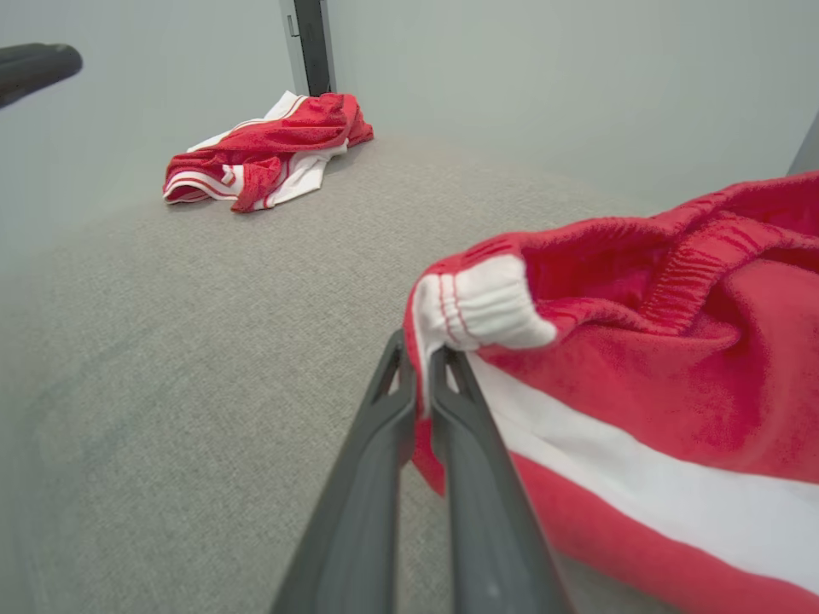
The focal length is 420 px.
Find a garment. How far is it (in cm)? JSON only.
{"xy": [253, 167], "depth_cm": 35.6}
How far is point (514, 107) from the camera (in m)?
0.74
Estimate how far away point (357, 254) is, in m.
0.30
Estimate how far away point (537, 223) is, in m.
0.32
